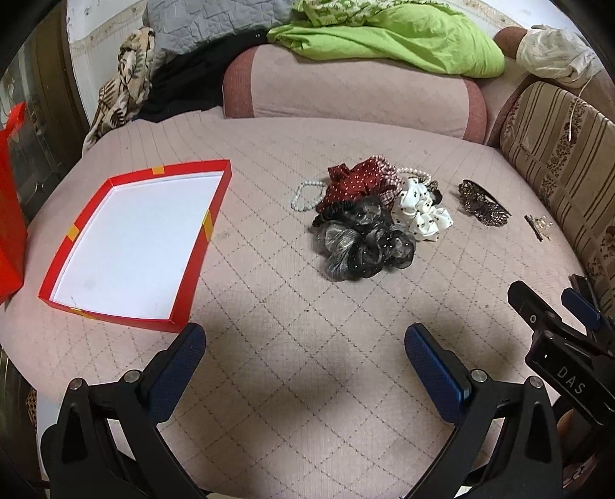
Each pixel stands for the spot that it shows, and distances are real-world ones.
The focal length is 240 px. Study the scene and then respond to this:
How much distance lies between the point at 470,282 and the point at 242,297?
25.8cm

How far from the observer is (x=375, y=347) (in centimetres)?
19.0

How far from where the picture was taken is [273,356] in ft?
0.599

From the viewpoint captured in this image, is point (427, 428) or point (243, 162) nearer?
point (427, 428)

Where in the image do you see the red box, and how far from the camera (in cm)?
(133, 246), 24.4 cm

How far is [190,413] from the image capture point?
0.483 ft

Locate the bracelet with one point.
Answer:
(306, 196)

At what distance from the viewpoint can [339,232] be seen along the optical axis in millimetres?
235

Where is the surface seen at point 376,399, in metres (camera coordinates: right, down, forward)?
(0.057, 0.116, 0.161)

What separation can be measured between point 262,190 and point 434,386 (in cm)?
31.0

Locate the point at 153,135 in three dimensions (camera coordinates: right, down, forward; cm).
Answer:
(-40.3, -32.0, 46.7)

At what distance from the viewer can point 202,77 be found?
1.604ft

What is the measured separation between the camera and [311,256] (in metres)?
0.252

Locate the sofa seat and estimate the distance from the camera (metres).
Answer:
[288,365], 0.179 metres

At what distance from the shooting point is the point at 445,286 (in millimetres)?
230

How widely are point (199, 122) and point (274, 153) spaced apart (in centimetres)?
31.1

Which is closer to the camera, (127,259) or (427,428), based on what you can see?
(427,428)

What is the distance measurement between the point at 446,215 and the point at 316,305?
19.5 centimetres

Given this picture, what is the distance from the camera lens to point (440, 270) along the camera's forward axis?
0.244 metres

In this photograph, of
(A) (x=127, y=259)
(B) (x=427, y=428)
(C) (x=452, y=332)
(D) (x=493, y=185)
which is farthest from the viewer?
(D) (x=493, y=185)
